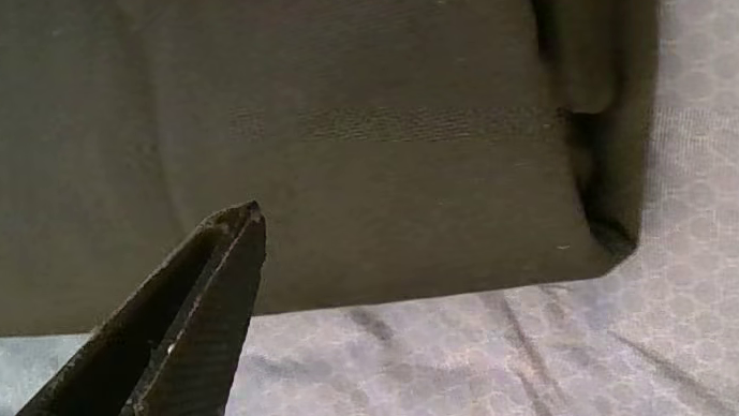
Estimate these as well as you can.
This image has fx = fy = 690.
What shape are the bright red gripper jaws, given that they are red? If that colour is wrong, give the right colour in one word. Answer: Black
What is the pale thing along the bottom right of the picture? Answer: A wrinkled, patterned sheet
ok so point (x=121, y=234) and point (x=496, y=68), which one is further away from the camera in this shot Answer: point (x=121, y=234)
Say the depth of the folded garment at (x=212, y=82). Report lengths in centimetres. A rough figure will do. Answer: 19 cm
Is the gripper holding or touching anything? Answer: The gripper doesn't appear to be holding anything, though it is over the dark folded cloth.
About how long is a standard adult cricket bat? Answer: Just under one metre
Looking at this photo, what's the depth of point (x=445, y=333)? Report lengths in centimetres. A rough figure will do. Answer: 24 cm
